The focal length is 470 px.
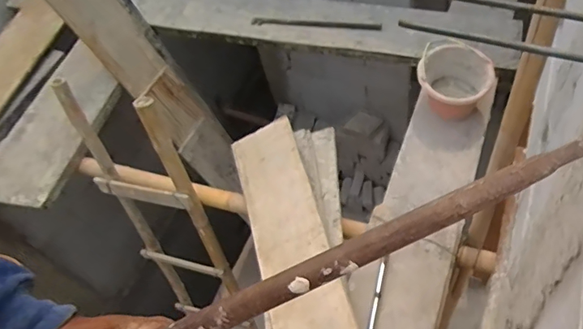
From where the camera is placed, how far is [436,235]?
153.5 cm

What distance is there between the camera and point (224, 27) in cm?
256.4

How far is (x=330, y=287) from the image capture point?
4.447 feet

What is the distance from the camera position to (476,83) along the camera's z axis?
1858mm

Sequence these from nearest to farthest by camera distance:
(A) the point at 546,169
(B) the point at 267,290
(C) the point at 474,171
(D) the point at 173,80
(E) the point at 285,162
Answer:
(A) the point at 546,169 < (B) the point at 267,290 < (C) the point at 474,171 < (E) the point at 285,162 < (D) the point at 173,80

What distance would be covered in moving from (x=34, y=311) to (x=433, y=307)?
4.138ft

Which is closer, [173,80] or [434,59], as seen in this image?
[434,59]

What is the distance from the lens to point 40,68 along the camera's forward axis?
102.84 inches

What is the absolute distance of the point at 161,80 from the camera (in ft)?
8.523

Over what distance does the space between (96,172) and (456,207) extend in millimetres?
2211

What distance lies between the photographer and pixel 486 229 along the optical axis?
158.7 cm

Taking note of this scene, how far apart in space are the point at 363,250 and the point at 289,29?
7.299ft

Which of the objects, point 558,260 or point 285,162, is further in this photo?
point 285,162

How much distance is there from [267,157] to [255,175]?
0.089 metres

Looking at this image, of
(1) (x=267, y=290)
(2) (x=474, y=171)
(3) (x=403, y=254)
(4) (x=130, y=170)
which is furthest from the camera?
(4) (x=130, y=170)

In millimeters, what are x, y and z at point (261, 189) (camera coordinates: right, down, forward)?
(-104, 102, 1917)

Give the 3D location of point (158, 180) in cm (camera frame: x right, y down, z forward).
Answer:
(-54.3, 7.4, 217.4)

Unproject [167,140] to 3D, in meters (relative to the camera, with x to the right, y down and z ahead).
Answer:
(-0.426, -0.081, 1.829)

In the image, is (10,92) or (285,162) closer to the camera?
(285,162)

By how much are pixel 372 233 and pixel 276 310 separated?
4.018 ft

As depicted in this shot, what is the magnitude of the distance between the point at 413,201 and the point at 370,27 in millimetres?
880

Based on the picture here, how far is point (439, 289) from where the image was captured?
143.6 centimetres

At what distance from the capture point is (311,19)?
2.456 m
